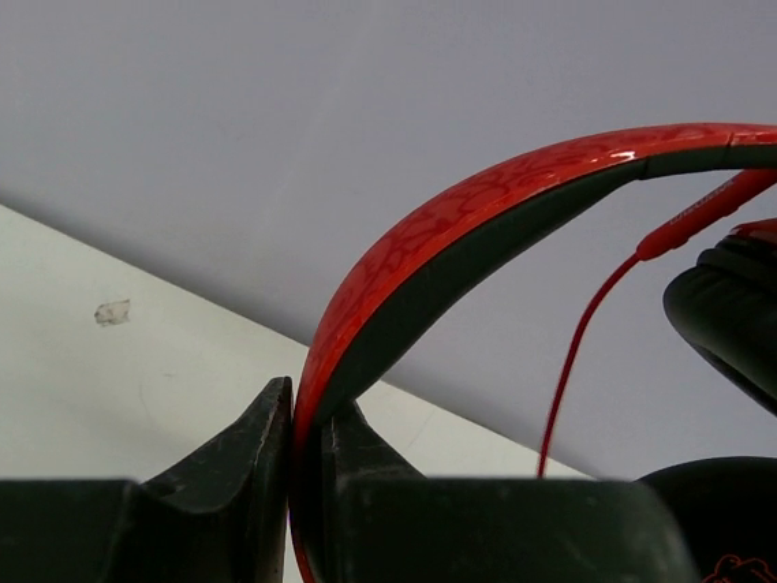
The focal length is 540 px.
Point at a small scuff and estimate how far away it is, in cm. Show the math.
Location: (111, 313)
Opposite edges: (94, 317), (129, 310)
Span in the image = sqrt((129 - 94)**2 + (317 - 310)**2) = 36 px
Actual span ~ 2.7 cm
Depth = focal length * actual span / span in the image = 540 * 2.7 / 36 = 40.5 cm
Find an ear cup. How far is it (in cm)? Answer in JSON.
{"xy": [720, 306], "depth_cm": 12.2}
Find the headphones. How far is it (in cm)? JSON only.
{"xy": [469, 231], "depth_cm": 9.9}
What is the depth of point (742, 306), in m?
0.117
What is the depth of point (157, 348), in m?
0.442
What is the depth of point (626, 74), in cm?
26.5
